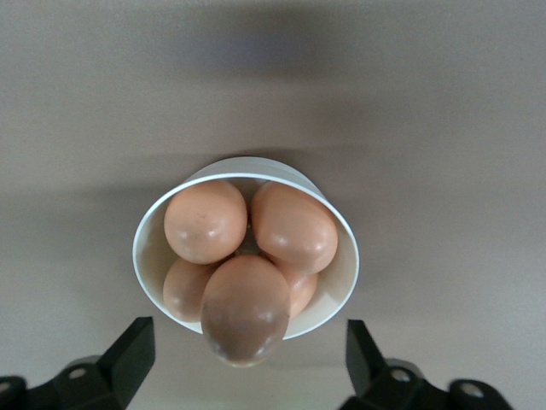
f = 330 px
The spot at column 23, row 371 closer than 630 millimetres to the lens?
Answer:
Yes.
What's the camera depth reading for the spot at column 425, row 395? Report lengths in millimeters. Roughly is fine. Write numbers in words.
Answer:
One hundred millimetres.
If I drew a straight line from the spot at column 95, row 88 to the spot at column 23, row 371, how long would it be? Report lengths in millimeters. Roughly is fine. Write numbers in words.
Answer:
Two hundred ninety-two millimetres.
